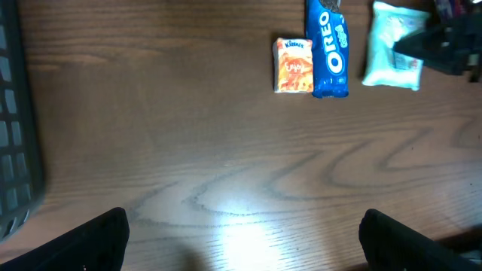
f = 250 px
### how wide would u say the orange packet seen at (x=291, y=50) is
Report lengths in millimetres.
56 millimetres

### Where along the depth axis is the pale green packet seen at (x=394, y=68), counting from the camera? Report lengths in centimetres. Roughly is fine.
37 centimetres

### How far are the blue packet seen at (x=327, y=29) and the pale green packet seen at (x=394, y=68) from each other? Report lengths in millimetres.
126 millimetres

